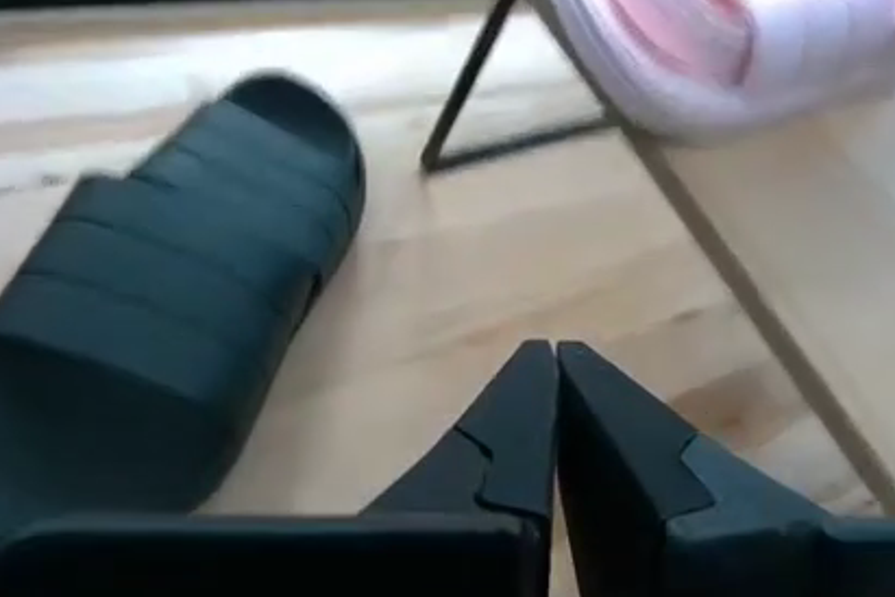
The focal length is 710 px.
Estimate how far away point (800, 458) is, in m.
0.41
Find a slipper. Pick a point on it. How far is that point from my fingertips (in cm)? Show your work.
Where the fingertips would meet: at (566, 377), depth ≈ 11.0 cm
Slipper: at (92, 412), depth ≈ 22.4 cm
Ahead = object depth - fingertip depth = 22.4 - 11.0 = 11.4 cm
Right of the fingertips ≈ -14.1 cm
Down from the fingertips ≈ 3.2 cm
Total distance = √(ahead² + right² + down²) = √(11.4² + (-14.1)² + 3.2²) = 18.4 cm
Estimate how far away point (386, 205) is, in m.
0.41
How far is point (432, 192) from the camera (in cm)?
42.1
